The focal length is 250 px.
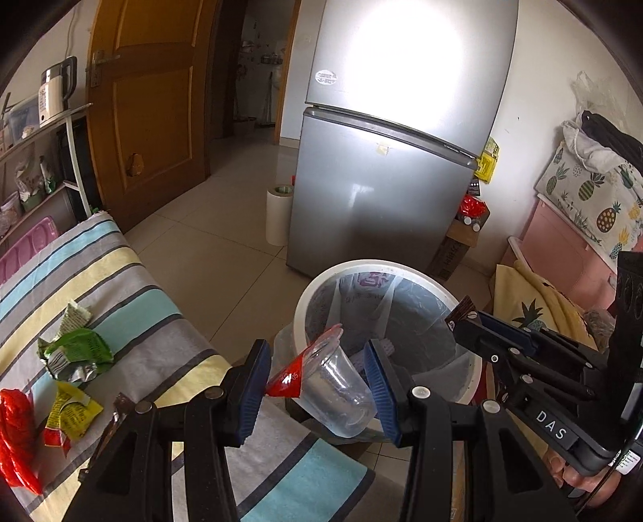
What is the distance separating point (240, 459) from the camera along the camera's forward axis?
0.414ft

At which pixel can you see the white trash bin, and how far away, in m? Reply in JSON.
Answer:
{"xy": [406, 270], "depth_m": 0.353}

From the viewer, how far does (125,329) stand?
6.74 inches

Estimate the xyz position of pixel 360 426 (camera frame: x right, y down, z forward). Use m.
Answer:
(0.020, 0.068, 0.101)

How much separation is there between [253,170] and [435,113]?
1560 millimetres

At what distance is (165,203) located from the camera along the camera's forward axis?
1.22 metres

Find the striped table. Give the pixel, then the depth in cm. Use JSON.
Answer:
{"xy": [133, 321], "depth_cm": 17.9}

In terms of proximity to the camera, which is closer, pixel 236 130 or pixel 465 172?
pixel 465 172

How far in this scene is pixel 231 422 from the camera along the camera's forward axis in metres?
0.06

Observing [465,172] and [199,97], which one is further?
[199,97]

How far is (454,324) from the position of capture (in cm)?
15.0

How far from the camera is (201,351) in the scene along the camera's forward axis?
178mm

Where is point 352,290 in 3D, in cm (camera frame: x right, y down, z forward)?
(4.9, 1.3, 36.4)

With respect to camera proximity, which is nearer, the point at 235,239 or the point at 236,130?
the point at 235,239

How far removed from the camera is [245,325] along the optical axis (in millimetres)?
786

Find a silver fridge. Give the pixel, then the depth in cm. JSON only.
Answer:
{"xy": [386, 161], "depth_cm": 56.2}

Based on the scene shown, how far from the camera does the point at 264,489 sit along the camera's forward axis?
0.372ft

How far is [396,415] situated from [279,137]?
2.73 metres

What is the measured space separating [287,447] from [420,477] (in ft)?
0.41

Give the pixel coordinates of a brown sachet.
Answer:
(117,418)

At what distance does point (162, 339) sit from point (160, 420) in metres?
0.14

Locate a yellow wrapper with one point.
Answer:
(68,414)

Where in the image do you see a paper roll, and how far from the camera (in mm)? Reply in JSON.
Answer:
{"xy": [278, 215], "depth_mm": 976}
